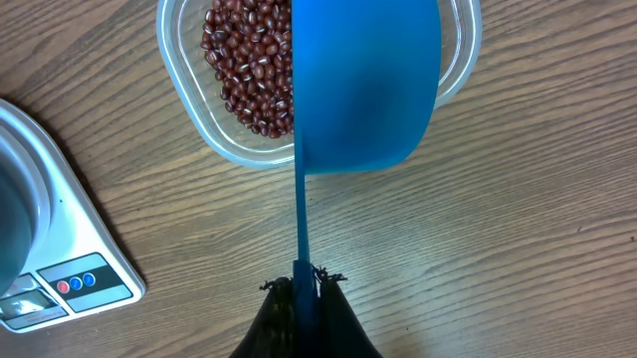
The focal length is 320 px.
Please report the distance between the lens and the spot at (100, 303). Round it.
Around 30 centimeters.
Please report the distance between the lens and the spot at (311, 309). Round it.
Around 7 centimeters.
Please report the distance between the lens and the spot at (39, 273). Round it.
Around 29 centimeters.
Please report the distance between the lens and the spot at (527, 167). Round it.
Around 25 centimeters.
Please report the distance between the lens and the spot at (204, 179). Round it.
Around 27 centimeters.
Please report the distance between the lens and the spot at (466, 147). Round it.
Around 25 centimeters.
